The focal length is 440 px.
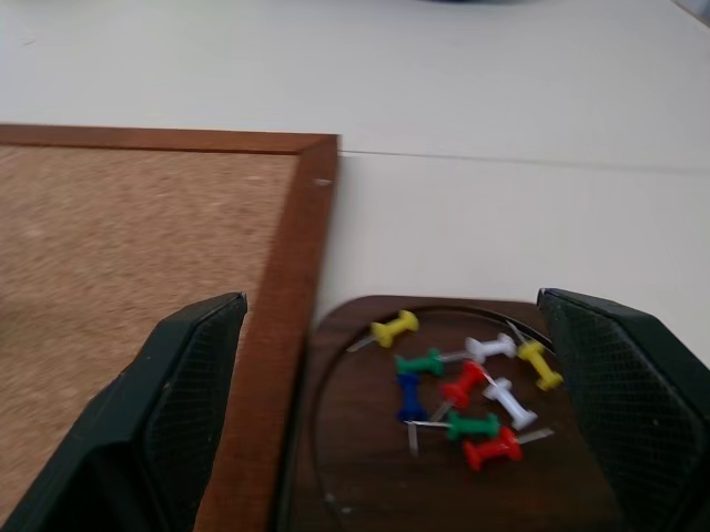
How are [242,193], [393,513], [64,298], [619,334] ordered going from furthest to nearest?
[242,193], [64,298], [393,513], [619,334]

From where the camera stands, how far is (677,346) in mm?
69

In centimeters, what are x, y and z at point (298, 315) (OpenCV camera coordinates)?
(-1.6, 1.6, 14.2)

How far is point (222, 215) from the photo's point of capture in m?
0.18

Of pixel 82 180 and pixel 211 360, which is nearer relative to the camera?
pixel 211 360

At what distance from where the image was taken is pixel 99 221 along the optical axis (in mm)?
177

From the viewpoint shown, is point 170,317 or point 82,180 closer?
point 170,317

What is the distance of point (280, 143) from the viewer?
0.21 meters

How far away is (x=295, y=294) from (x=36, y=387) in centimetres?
8.0

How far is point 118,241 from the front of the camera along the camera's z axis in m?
0.17

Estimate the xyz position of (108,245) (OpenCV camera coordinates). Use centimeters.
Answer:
(-9.3, -0.8, 16.7)

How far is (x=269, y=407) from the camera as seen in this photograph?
12.0cm

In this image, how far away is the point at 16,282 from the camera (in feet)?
0.50

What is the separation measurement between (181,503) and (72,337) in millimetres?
97

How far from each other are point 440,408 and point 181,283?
0.10 m

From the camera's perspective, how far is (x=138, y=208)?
0.18m

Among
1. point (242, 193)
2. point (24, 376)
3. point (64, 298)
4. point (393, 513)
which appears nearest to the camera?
point (393, 513)

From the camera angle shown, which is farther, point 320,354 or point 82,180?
point 82,180

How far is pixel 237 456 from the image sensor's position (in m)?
0.11

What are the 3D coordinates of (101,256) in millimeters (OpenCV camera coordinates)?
(-93, -4, 163)

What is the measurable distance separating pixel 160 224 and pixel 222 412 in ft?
0.38

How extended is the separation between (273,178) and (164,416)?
149 mm

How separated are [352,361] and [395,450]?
0.03 meters
